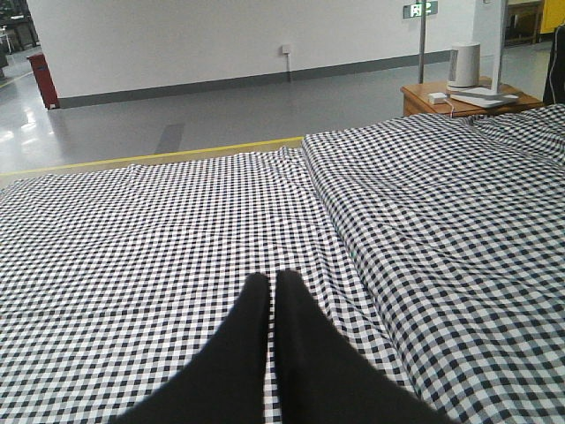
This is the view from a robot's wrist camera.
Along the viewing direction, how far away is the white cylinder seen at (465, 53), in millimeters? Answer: 1826 millimeters
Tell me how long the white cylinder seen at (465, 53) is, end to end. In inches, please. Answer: 7.1 inches
